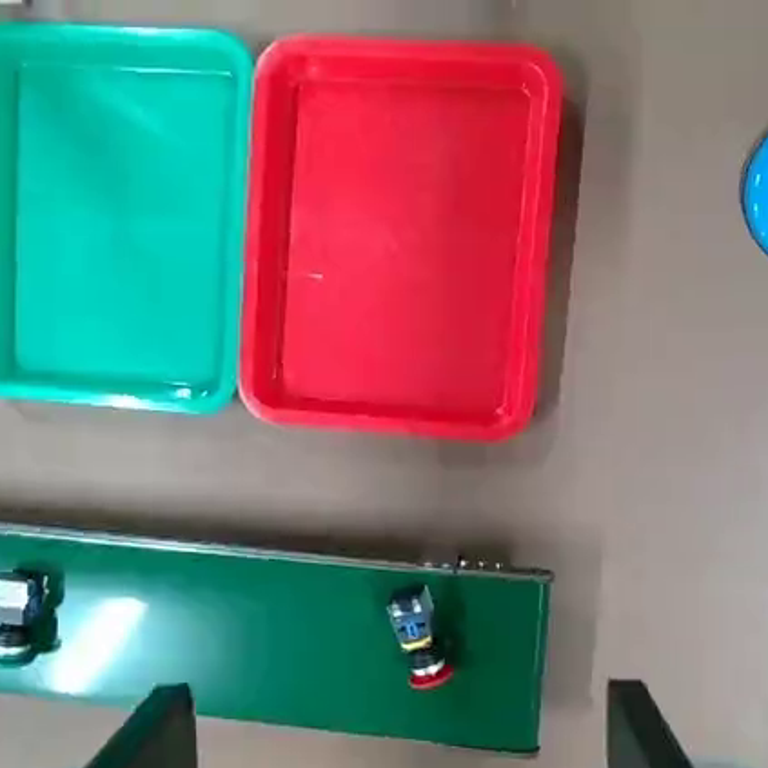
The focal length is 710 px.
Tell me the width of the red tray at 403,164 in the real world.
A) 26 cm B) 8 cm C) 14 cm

A) 26 cm

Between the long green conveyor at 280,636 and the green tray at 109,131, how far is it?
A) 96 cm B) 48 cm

B) 48 cm

